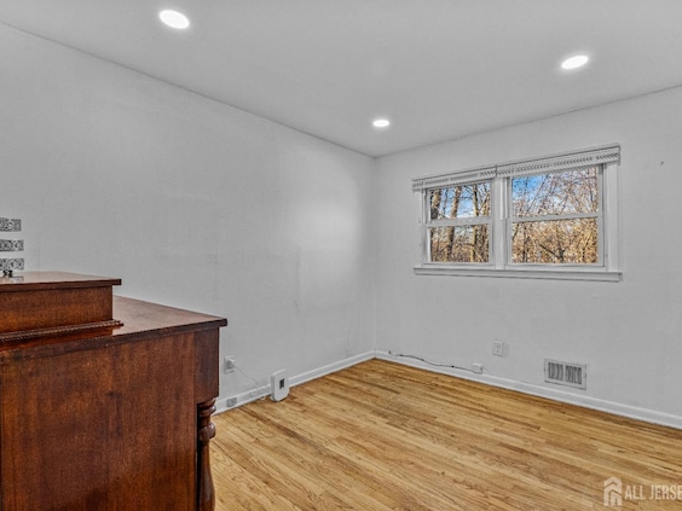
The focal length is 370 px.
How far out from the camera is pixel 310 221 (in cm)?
363

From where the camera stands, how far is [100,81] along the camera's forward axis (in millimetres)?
2286

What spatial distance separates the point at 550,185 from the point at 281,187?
7.77 ft

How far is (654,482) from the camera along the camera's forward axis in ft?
6.50

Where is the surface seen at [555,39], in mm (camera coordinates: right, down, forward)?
(1166, -1175, 2025)

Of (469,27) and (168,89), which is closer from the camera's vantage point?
(469,27)

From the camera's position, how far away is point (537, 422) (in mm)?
2689

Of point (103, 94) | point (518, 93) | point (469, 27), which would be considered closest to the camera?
point (469, 27)

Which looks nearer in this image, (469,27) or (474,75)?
(469,27)

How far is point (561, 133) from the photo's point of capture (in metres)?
3.09

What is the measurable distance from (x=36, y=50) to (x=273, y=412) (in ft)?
8.87

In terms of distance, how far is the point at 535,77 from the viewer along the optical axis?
2.47m

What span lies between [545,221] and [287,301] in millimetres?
2406

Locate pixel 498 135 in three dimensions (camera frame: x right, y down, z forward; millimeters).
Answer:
(1459, -1105, 3448)

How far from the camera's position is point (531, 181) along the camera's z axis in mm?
3364

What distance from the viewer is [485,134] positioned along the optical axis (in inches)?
139

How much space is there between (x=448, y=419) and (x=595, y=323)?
1.41m

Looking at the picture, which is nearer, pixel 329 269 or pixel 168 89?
pixel 168 89

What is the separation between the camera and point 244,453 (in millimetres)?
2285

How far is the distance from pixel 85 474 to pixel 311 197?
3017mm

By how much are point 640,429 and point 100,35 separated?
4.19 m

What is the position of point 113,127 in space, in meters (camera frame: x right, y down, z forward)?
(-1.41, -0.79, 2.34)

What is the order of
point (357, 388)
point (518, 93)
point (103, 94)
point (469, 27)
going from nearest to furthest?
point (469, 27), point (103, 94), point (518, 93), point (357, 388)
